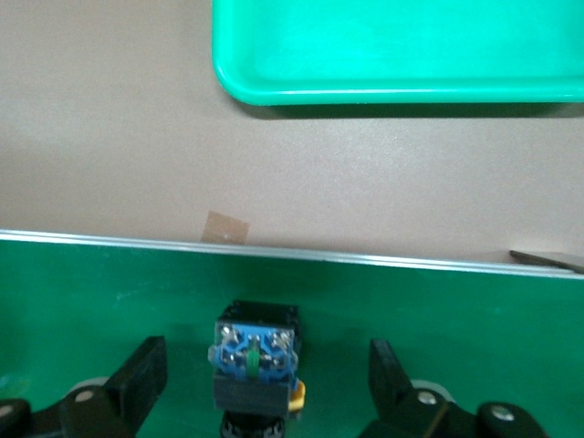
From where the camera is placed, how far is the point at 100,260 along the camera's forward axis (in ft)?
0.57

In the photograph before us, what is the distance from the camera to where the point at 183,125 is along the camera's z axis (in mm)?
237

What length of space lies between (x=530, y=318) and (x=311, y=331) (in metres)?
0.10

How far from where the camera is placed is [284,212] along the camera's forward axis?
0.772 ft

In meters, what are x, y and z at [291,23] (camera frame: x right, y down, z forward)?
(-0.002, -0.128, 0.227)

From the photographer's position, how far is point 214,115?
0.23m

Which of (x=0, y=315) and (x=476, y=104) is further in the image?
(x=476, y=104)

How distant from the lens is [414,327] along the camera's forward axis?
0.16 metres

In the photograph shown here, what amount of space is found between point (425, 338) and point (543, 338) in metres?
0.05

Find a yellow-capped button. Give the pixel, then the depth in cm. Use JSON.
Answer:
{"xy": [254, 364], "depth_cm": 13.8}

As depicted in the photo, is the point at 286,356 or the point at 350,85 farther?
the point at 350,85

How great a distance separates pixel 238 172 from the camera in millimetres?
236

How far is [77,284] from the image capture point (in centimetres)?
17.5

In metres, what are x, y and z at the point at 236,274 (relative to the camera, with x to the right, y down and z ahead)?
(-0.027, 0.025, 0.168)

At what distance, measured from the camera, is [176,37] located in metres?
0.23

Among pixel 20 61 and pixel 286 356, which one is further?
pixel 20 61

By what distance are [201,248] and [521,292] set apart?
0.491ft

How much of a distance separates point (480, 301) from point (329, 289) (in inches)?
2.70
